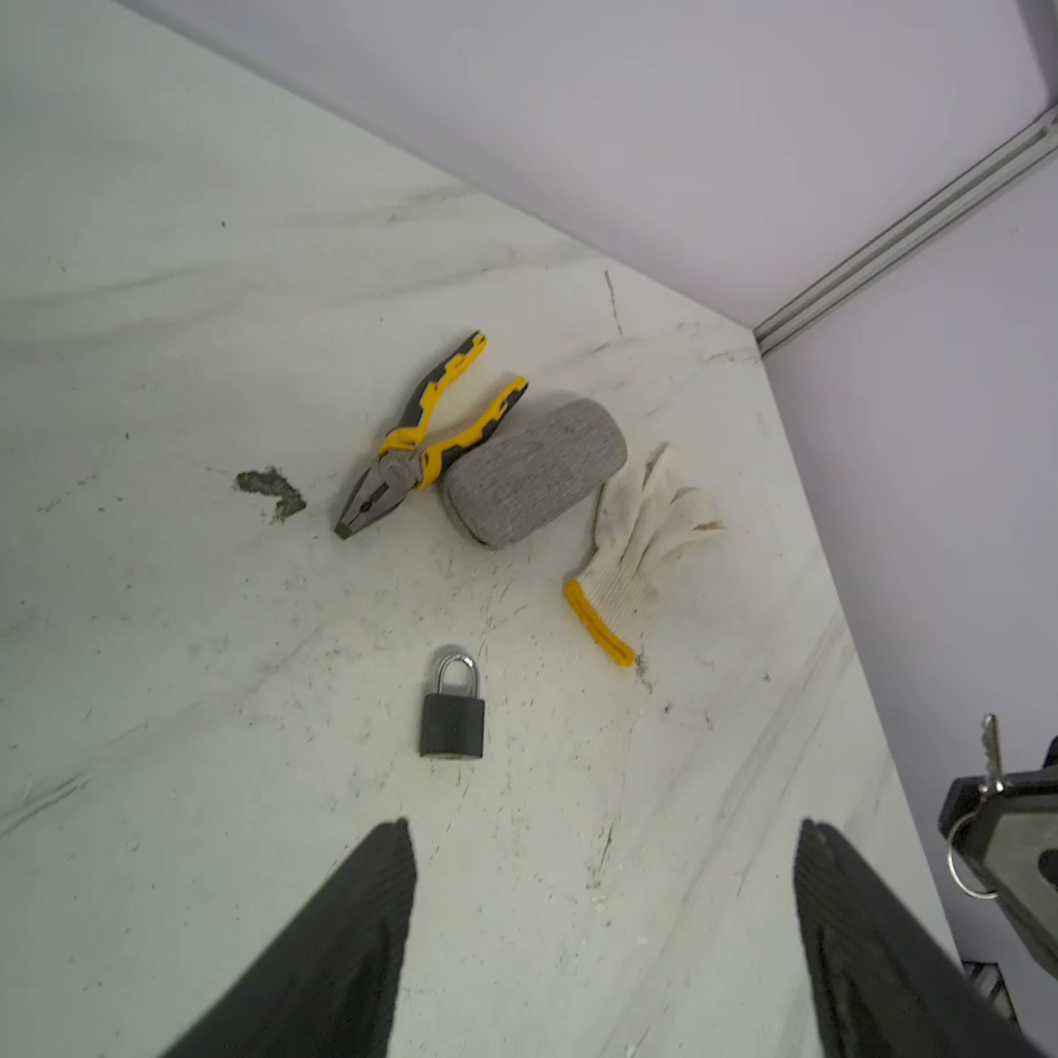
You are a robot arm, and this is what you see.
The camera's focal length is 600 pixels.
Splitting the picture with one vertical line so the black padlock and the glove land on different sides, which side gets the black padlock: left or right? -> left
Reading this image like a line of Arabic text, which would you reach first, the glove or the black padlock? -> the glove
Switching sharp focus from the black padlock to the glove, should the focus distance move nearer or farther? -> farther
